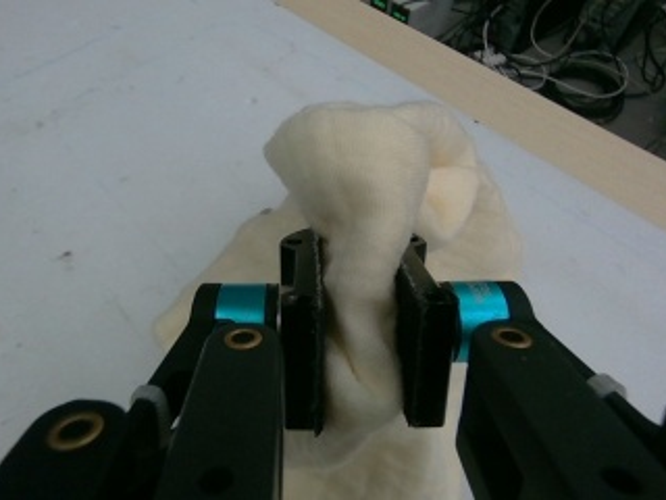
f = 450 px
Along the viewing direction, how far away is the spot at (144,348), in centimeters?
20.9 cm

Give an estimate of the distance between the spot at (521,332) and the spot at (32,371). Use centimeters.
21.6 cm

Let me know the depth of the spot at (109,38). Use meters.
0.345 m

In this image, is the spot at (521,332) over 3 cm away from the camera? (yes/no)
yes

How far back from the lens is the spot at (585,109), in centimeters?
130.4 cm

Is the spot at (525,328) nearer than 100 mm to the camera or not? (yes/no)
yes

